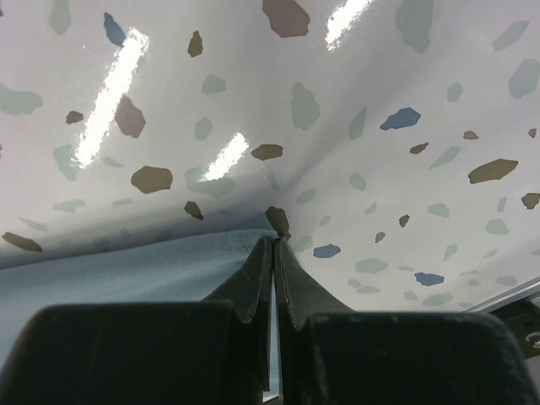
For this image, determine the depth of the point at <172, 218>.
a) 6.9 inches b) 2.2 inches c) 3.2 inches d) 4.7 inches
a) 6.9 inches
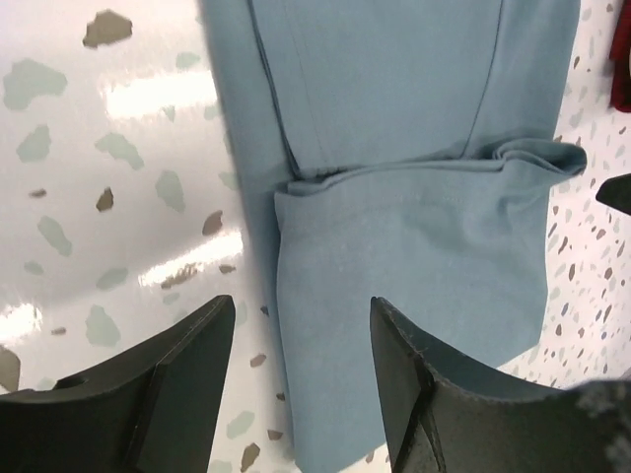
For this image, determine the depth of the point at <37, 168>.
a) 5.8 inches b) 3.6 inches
a) 5.8 inches
